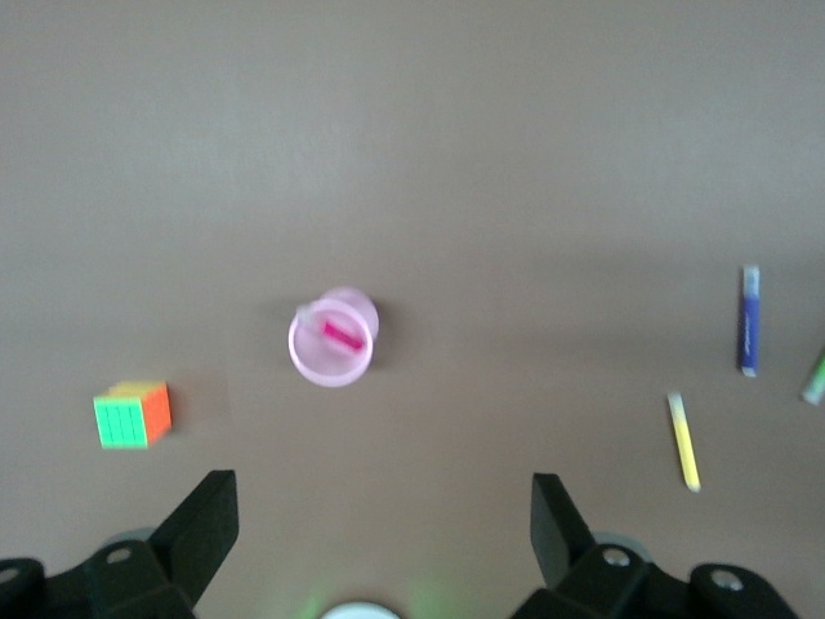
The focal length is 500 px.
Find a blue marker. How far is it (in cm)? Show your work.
Location: (749, 355)
Edges: (749, 266), (749, 375)
Size in the image = 375 - 266 = 109 px
True size ~ 13.4 cm
Depth = focal length * true size / size in the image = 500 * 13.4 / 109 = 61.5 cm
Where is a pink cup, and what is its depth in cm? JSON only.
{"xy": [325, 361], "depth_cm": 58.2}
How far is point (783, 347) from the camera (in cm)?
60.5
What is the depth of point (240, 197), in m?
0.595
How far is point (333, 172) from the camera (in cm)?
58.4
